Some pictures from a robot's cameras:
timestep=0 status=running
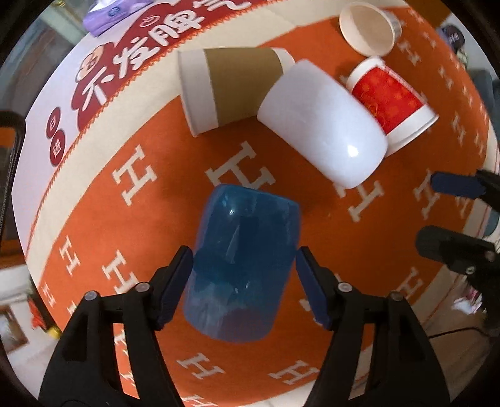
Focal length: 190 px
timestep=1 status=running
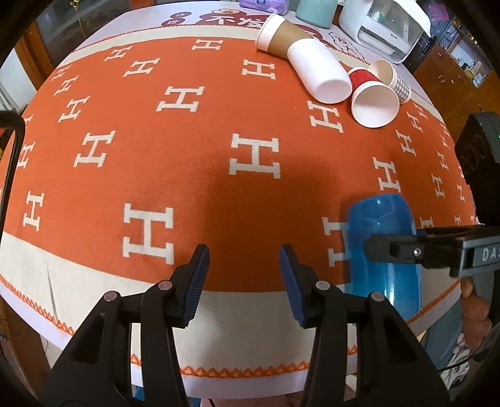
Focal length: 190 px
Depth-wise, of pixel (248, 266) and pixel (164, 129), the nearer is pixel (248, 266).
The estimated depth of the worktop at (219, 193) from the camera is 16.0cm.
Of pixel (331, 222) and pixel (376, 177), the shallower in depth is pixel (331, 222).
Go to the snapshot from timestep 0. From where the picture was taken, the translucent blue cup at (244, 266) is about 11.3cm away.
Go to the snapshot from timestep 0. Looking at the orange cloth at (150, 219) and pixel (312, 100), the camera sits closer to pixel (312, 100).
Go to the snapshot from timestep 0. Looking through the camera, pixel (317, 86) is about 11.0cm away.
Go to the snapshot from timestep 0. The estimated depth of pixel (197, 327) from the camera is 11.1cm.
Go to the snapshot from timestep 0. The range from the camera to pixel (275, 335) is 16.4cm.
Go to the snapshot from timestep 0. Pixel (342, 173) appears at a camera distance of 12.4cm.
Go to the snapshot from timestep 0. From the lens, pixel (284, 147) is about 16.6cm away.
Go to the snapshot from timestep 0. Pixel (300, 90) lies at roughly 11.1cm from the camera.
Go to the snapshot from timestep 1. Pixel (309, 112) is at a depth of 20.9cm.
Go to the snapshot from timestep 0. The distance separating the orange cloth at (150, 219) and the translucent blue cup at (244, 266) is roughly 11.2cm.
